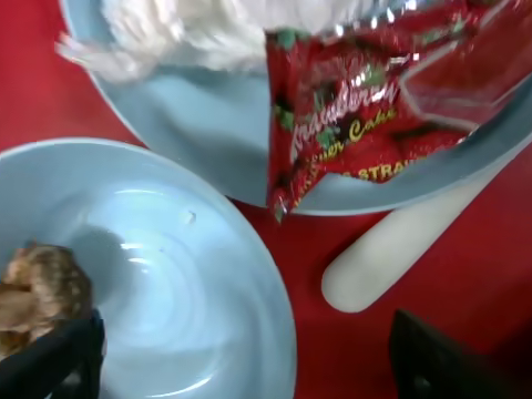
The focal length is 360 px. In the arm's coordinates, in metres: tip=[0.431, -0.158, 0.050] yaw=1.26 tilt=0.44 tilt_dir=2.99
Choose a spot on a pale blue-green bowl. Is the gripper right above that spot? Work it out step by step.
Pale blue-green bowl: at (134, 276)
Going straight down, the gripper lands at: (254, 289)
Gap right in the picture ≈ -0.050 m
Gap up in the picture ≈ 0.001 m
Picture right, in the arm's axes = (cos(yaw), sin(yaw)) = (cos(1.26), sin(1.26)) = (0.306, 0.952)
Picture up, in the arm's axes = (-sin(yaw), cos(yaw)) = (-0.952, 0.306)
Move = gap right · picture right + gap up · picture up = -0.050 · (0.306, 0.952) + 0.001 · (-0.952, 0.306) = (-0.016, -0.047) m
New position = tip + move = (0.431, -0.158) + (-0.016, -0.047) = (0.415, -0.205) m
Length of the move = √((-0.016)² + (-0.047)²) = 0.050 m
Lined up (within 0.02 m)? 0.050 ≥ 0.02, so no
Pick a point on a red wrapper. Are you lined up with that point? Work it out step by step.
Red wrapper: at (381, 90)
Going straight down, the gripper lands at: (254, 289)
Gap right in the picture ≈ 0.042 m
Gap up in the picture ≈ 0.069 m
Picture right, in the arm's axes = (cos(yaw), sin(yaw)) = (cos(1.26), sin(1.26)) = (0.306, 0.952)
Picture up, in the arm's axes = (-sin(yaw), cos(yaw)) = (-0.952, 0.306)
Move = gap right · picture right + gap up · picture up = 0.042 · (0.306, 0.952) + 0.069 · (-0.952, 0.306) = (-0.053, 0.061) m
New position = tip + move = (0.431, -0.158) + (-0.053, 0.061) = (0.378, -0.097) m
Length of the move = √((-0.053)² + 0.061²) = 0.081 m
Lined up (within 0.02 m)? 0.081 ≥ 0.02, so no
